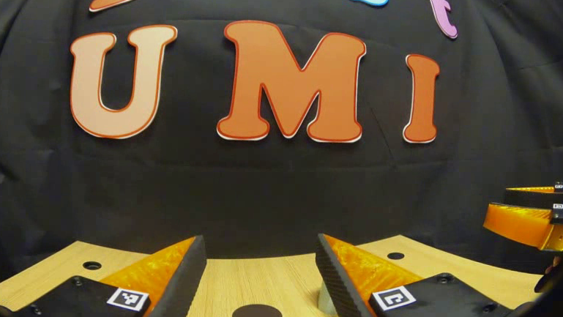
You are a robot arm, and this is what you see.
the point at column 399, row 100 distance from viewpoint: 595 millimetres.
the point at column 353, row 168 distance from viewpoint: 604 millimetres.
the point at column 292, row 3 distance from viewpoint: 465 millimetres.
the point at column 416, row 42 distance from viewpoint: 571 millimetres.
the point at column 395, row 77 distance from viewpoint: 578 millimetres.
the point at column 255, row 250 distance from viewpoint: 605 millimetres.
depth of the point at column 204, row 161: 517 millimetres.
line length the point at column 204, row 161 to the point at column 395, row 77: 575 millimetres.
